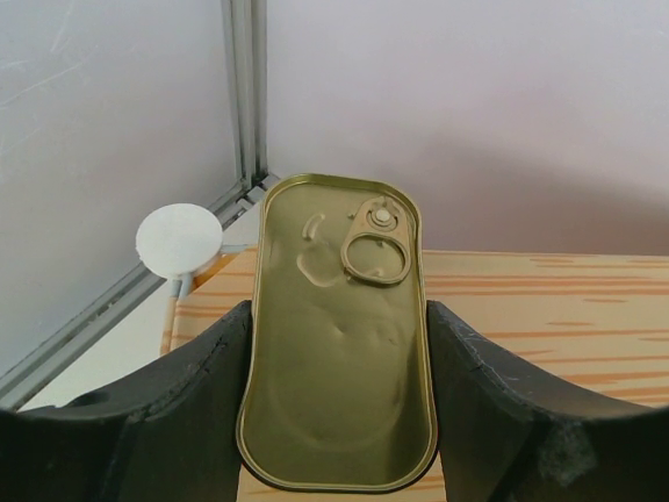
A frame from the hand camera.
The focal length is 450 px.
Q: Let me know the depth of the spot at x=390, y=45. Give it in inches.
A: 15 inches
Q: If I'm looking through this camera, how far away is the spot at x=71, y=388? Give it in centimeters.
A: 45 centimeters
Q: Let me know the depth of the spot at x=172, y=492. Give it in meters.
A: 0.07 meters
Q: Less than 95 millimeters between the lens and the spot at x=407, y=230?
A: nope
